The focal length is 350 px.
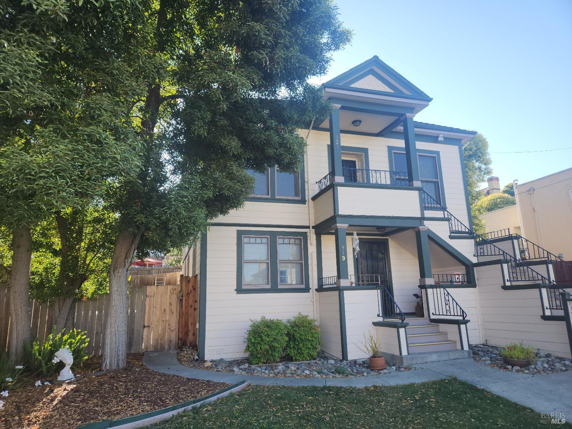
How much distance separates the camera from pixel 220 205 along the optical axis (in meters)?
6.97

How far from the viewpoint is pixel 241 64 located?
21.5 feet

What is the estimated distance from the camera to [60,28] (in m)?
4.65

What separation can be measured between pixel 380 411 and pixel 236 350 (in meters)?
4.69

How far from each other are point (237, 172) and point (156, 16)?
4083 mm

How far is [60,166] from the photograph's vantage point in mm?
4250

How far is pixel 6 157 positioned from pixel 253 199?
6.00 m

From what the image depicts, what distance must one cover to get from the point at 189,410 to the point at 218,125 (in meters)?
4.70

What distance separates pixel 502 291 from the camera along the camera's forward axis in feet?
28.7

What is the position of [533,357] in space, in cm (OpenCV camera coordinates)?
(493, 284, 698)

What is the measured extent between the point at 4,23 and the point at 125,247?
3.96 metres

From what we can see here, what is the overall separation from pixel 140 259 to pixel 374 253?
6591 millimetres

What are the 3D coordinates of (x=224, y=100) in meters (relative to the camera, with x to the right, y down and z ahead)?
(-1.10, -2.04, 6.29)

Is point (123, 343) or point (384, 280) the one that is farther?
point (384, 280)

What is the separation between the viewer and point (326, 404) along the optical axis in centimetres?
502

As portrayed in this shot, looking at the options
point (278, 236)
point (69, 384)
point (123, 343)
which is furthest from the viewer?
point (278, 236)

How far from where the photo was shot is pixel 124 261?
6.89m

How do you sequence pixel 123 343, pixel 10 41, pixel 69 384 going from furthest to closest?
pixel 123 343, pixel 69 384, pixel 10 41

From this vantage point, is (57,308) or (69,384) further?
(57,308)

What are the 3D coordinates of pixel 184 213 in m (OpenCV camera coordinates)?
(-1.67, -0.02, 5.79)

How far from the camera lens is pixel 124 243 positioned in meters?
6.86

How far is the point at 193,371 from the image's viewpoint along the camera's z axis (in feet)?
23.6

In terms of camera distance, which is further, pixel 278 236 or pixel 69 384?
pixel 278 236
